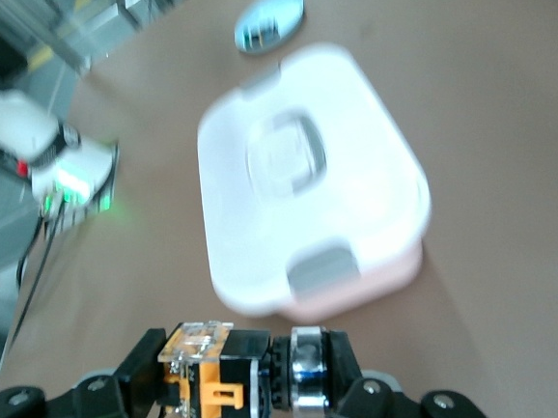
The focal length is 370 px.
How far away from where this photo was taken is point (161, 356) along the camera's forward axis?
133 mm

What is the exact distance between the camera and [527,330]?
1.243 ft

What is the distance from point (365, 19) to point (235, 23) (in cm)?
40.8

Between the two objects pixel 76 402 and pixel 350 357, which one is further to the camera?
pixel 350 357

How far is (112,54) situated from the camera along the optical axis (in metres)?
1.33

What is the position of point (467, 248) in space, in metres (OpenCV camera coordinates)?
(0.225, 0.047, 0.446)

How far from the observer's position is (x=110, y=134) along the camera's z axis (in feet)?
3.34

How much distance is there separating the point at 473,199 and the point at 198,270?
424mm

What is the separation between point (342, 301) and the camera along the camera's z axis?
0.45 metres

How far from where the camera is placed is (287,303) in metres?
0.36

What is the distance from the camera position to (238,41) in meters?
0.89

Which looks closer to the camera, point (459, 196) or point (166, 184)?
point (459, 196)

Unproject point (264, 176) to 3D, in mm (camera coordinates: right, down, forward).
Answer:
(-18, -38, 433)

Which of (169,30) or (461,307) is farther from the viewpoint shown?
(169,30)

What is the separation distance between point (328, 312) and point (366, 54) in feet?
1.61

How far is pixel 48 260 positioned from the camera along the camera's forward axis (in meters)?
0.84

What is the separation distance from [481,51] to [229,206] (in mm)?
472

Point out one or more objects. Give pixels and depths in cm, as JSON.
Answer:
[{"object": "box", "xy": [315, 178], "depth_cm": 39.9}, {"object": "switch", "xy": [237, 377], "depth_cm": 12.7}]
